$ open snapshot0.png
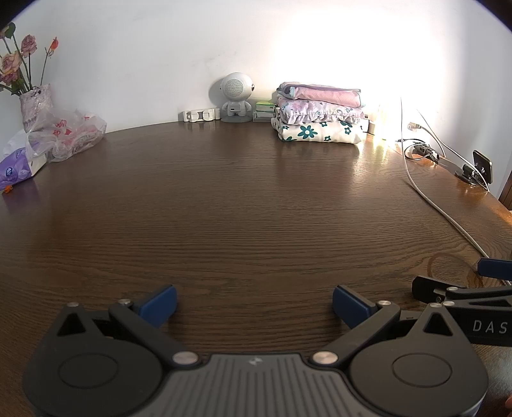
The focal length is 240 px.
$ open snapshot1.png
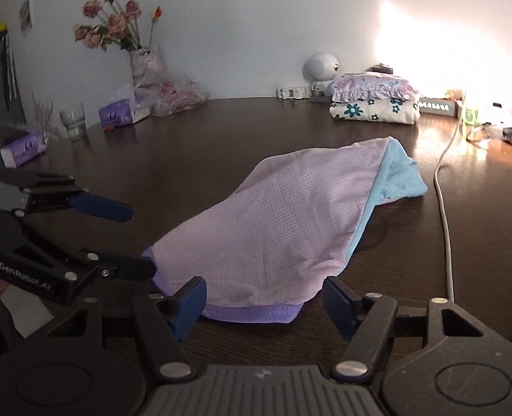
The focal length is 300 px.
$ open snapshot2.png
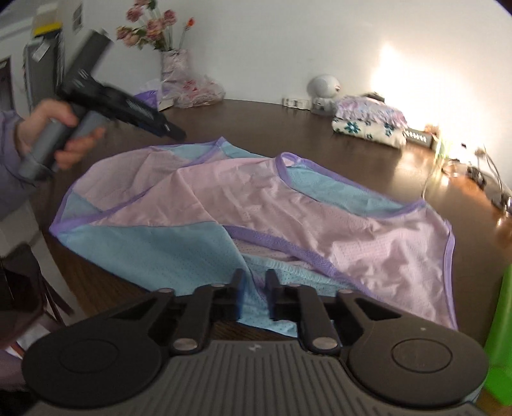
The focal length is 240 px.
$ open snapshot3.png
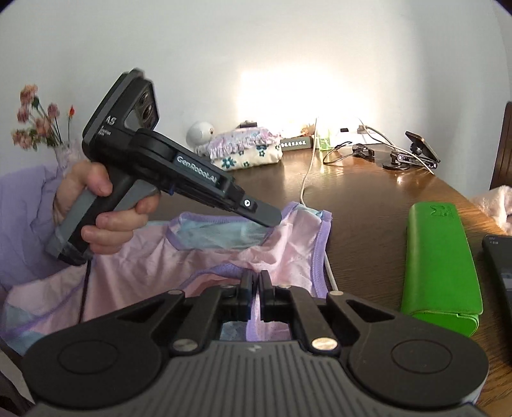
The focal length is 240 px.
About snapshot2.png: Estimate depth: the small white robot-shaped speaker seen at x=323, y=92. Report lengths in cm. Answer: around 64.6 cm
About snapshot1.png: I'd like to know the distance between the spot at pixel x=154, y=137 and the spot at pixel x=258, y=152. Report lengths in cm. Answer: around 31.0 cm
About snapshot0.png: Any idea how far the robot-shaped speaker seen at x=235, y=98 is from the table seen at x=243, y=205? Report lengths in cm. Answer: around 42.2 cm
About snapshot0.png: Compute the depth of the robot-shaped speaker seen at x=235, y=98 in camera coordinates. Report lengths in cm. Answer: around 53.5 cm
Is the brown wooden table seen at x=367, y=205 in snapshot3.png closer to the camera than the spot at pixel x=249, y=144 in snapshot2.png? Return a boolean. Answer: true
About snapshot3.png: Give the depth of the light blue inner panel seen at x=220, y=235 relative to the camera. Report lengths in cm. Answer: around 29.6 cm
